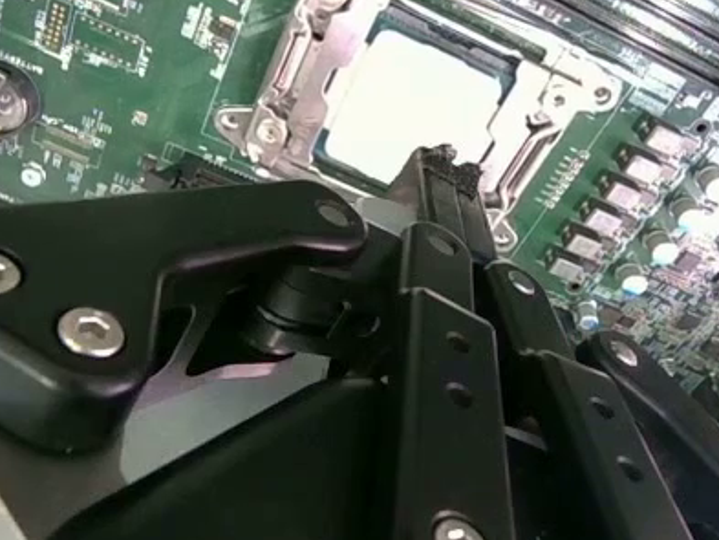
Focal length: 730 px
### Report the depth value at the spot at (551, 495). Answer in cm.
8.5 centimetres

### Depth reading at the cpu cover near (311, 10) (cm)?
19.3 centimetres

### Would you say the spot at (364, 288) sits under 5.2 centimetres away from the camera? Yes or no?
no

### is the spot at (359, 509) further away than 3 centimetres from cam
Yes or no?
yes

### need distance the cpu cover near (311, 10) to the spot at (92, 279)
Answer in cm.
13.5 centimetres

### How much depth separates the spot at (92, 279) from the spot at (533, 259) (cm)?
16.0 centimetres

### Need to know the nearer one: the spot at (584, 11) or the spot at (258, 328).
the spot at (258, 328)

### Not the pixel distance, the real one: how far is the spot at (364, 288) from the spot at (533, 259) (cm)?
13.8 centimetres

